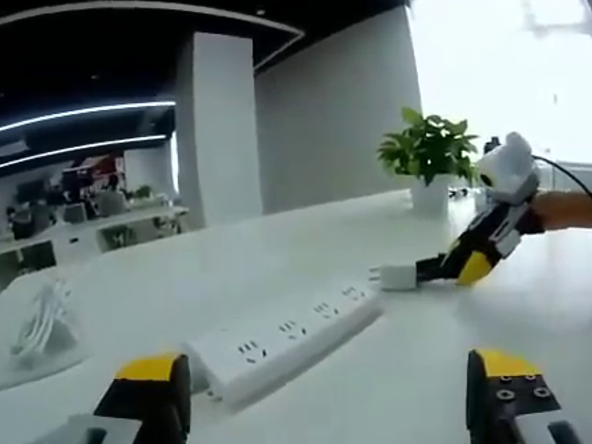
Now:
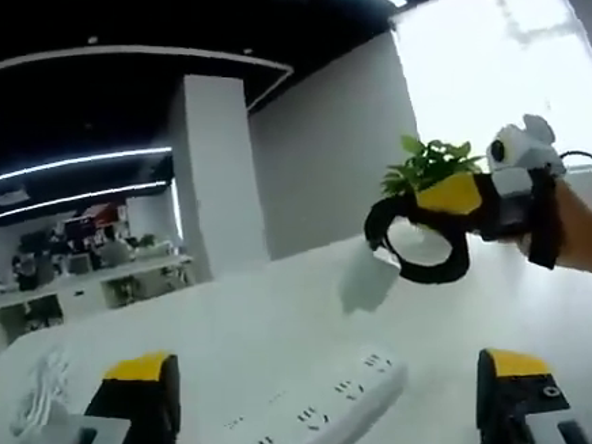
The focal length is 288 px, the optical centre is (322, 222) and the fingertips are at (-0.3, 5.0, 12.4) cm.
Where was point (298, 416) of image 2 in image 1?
[279, 326]
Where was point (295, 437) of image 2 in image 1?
[276, 343]
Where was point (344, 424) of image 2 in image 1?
[322, 337]
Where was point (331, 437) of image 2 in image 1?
[311, 347]
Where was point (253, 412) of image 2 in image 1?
[237, 323]
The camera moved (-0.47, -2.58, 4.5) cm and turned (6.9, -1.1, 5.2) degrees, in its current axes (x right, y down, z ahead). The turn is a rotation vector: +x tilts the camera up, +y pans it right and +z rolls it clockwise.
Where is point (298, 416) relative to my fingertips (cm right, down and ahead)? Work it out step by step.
Same point in image 1: (279, 326)
Lens distortion: too large to triangulate
Depth ~ 18.6 cm
Right of the camera ~ -1.9 cm
Down from the camera ~ 15.0 cm
Offset = (right, down, depth) - fingertips = (-1.9, 15.0, 18.6) - (-0.3, 5.0, 12.4) = (-1.6, 10.0, 6.2) cm
Between the fingers? no
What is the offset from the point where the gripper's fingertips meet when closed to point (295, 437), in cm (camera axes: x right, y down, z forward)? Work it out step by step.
Same point in image 1: (276, 343)
Lens distortion: too large to triangulate
Depth ~ 16.5 cm
Right of the camera ~ -1.9 cm
Down from the camera ~ 15.6 cm
Offset = (right, down, depth) - fingertips = (-1.9, 15.6, 16.5) - (-0.3, 5.0, 12.4) = (-1.6, 10.6, 4.1) cm
Between the fingers? no
